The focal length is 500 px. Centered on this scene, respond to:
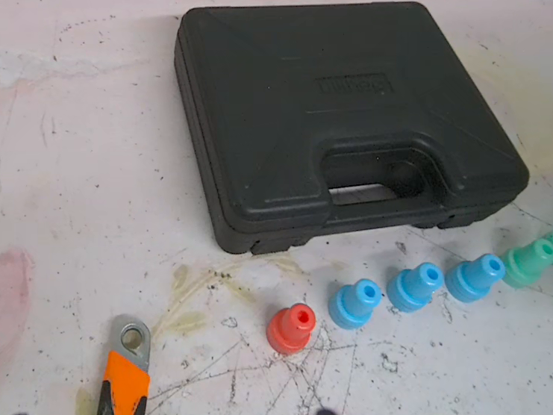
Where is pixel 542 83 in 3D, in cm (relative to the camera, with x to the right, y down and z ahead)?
(26.4, -12.4, 57.7)

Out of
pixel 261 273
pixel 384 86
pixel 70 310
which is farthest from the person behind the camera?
pixel 384 86

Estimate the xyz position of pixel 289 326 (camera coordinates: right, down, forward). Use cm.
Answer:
(0.4, 6.9, 33.3)

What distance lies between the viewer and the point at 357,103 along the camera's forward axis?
39.0 centimetres

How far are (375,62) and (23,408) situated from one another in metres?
0.34

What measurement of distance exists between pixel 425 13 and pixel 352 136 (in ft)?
0.55

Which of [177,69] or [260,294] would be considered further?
[177,69]

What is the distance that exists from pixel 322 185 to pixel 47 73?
248 millimetres

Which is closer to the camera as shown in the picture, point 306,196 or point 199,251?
point 306,196

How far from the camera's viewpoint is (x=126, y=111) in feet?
1.32

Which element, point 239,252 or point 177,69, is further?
point 177,69

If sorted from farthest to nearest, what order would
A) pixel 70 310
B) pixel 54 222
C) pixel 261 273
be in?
pixel 261 273, pixel 54 222, pixel 70 310

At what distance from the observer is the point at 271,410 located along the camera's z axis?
0.34 meters

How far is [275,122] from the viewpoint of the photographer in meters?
0.36

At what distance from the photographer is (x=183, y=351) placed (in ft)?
1.09

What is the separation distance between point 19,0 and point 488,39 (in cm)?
49.3

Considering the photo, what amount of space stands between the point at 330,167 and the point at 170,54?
18.3 centimetres

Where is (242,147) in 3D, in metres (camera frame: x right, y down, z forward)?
(-0.025, -0.039, 0.344)

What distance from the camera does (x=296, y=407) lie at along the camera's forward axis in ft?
1.12

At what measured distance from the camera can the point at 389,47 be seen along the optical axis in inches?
17.03

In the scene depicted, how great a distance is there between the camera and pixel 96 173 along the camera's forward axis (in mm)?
370

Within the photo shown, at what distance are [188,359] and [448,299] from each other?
0.664 feet

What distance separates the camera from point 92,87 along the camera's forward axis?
40.4 cm
